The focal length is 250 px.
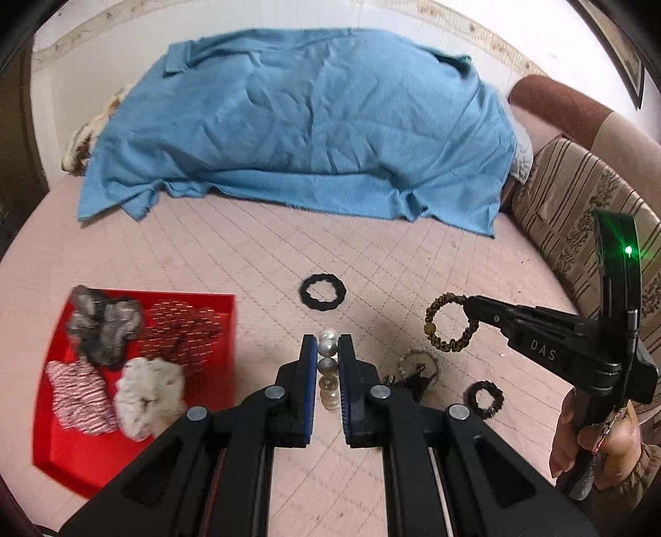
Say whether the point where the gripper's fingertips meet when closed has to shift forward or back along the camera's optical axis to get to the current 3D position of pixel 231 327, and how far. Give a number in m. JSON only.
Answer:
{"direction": "forward", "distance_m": 0.095}

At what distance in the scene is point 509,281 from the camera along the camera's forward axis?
1.327 feet

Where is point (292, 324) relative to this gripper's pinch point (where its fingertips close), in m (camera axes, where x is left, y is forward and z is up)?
(0.039, 0.151, -0.018)

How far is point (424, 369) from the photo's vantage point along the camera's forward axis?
268mm

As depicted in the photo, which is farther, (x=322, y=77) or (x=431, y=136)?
(x=431, y=136)

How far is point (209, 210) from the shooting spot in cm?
39.6

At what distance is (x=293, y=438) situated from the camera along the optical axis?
0.067m

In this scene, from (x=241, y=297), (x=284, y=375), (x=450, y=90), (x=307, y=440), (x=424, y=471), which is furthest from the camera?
(x=450, y=90)

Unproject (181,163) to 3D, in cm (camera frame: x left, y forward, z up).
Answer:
(27.7, 38.9, 21.6)

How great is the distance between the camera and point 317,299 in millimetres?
301

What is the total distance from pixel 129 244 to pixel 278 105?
34.0 centimetres

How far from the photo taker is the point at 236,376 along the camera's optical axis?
228 millimetres

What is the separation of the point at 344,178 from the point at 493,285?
1.133 feet

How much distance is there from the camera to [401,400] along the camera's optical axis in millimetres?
73

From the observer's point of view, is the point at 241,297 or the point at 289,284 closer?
the point at 241,297

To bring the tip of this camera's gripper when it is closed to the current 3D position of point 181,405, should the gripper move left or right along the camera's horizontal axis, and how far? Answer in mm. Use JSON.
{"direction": "left", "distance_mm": 121}

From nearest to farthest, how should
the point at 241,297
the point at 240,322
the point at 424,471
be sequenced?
the point at 424,471, the point at 240,322, the point at 241,297

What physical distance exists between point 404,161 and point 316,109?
0.195 m

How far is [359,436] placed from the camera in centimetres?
6.5

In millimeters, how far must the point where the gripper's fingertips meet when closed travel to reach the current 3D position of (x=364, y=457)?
152

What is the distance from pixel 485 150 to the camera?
0.456 meters

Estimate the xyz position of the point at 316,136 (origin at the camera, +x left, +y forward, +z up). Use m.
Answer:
(0.021, 0.400, 0.249)

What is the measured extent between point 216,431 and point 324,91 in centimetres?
48.1

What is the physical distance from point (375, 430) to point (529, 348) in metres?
0.114

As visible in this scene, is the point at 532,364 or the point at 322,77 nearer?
the point at 532,364

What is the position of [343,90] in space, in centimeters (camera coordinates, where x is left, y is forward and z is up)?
(-2.9, 36.3, 33.4)

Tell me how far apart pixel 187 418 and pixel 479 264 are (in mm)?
492
